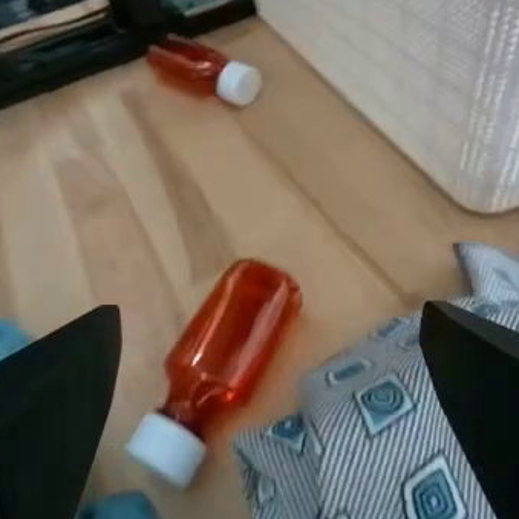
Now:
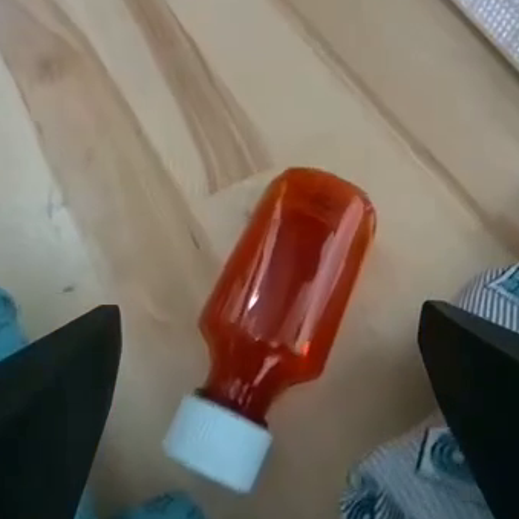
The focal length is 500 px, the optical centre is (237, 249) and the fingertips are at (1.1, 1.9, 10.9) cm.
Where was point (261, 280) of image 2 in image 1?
[210, 336]
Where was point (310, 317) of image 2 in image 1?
[243, 362]
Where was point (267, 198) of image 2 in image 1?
[221, 281]
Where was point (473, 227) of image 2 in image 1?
[391, 300]
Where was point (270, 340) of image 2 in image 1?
[212, 377]
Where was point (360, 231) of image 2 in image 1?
[287, 303]
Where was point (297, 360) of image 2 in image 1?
[230, 392]
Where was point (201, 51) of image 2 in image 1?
[201, 189]
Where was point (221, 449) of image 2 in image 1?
[167, 450]
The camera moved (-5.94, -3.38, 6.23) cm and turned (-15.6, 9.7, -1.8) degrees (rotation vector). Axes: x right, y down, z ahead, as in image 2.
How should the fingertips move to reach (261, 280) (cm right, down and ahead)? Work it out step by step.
In image 1: (210, 336)
Lens distortion: small
Without the rotation = (210, 336) rotated by (15.6, -9.7, 1.8) degrees = (123, 197)
Parallax in x = 123 - 261 = -138 px
Pixels from centre = 123 - 237 = -114 px
Depth = (focal length * move right - pixels from centre * move ahead) / parallax = (500 * (-5.94) - (-114) * 6.23) / (-138) = (-2970 - (-710.22)) / (-138) = -2259.78 / (-138) = 16.4 cm
Right of the camera = (x - centre x) * depth / focal length = (261 - 237) * 16.4 / 500 = 0.8 cm
Down from the camera = (y - centre y) * depth / focal length = (280 - 249) * 16.4 / 500 = 1.0 cm
From the fingertips = (right, down, depth) - fingertips = (0.8, 1.0, 16.4) - (1.1, 1.9, 10.9) = (-0.3, -0.9, 5.5) cm
Between the fingers? no
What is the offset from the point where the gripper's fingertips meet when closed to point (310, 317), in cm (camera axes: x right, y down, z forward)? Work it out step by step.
In image 1: (243, 362)
Lens distortion: small
Without the rotation = (243, 362) rotated by (15.6, -9.7, 1.8) degrees = (157, 223)
Parallax in x = 157 - 310 = -153 px
Pixels from centre = 157 - 237 = -80 px
Depth = (focal length * move right - pixels from centre * move ahead) / parallax = (500 * (-5.94) - (-80) * 6.23) / (-153) = (-2970 - (-498.4)) / (-153) = -2471.6 / (-153) = 16.2 cm
Right of the camera = (x - centre x) * depth / focal length = (310 - 237) * 16.2 / 500 = 2.4 cm
Down from the camera = (y - centre y) * depth / focal length = (317 - 249) * 16.2 / 500 = 2.2 cm
From the fingertips = (right, down, depth) - fingertips = (2.4, 2.2, 16.2) - (1.1, 1.9, 10.9) = (1.3, 0.3, 5.3) cm
Between the fingers? no
